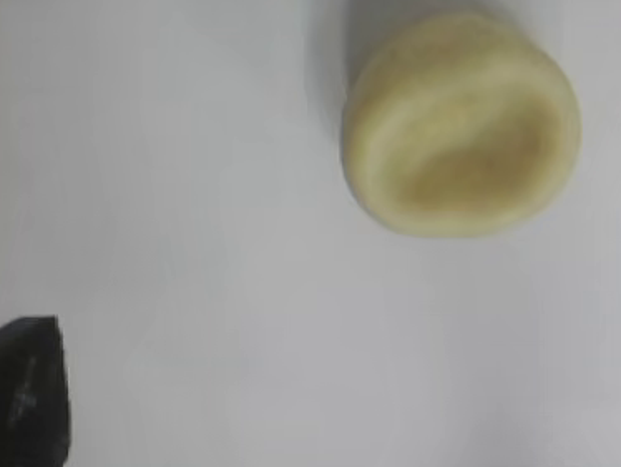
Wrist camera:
more remote of point (296, 60) and point (540, 329) = point (540, 329)
camera-to-point (102, 168) distance (m) = 0.25
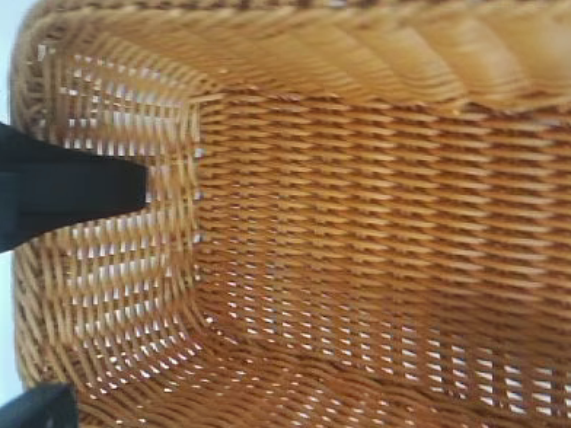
more remote of point (174, 230) and point (567, 427) = point (174, 230)
camera-to-point (570, 347) distance (m) = 0.26
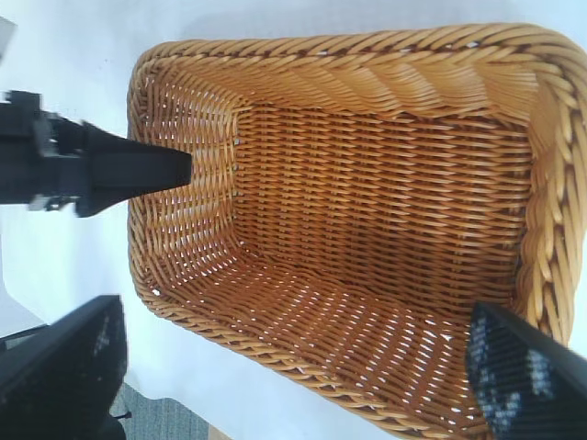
more remote of point (416, 238) and point (545, 241) = point (416, 238)
camera-to-point (368, 13) distance (m) = 0.30
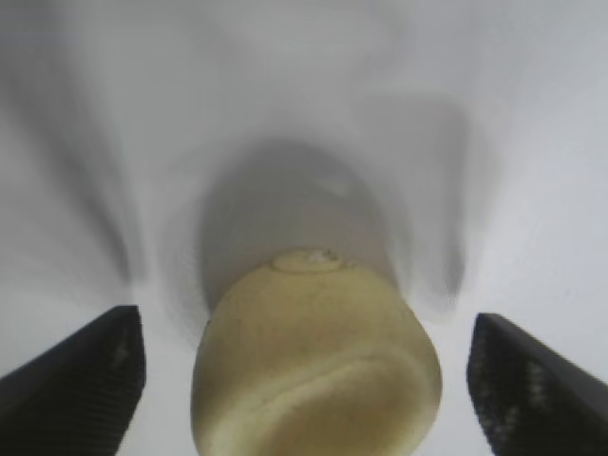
camera-to-point (304, 213) distance (m) = 0.12
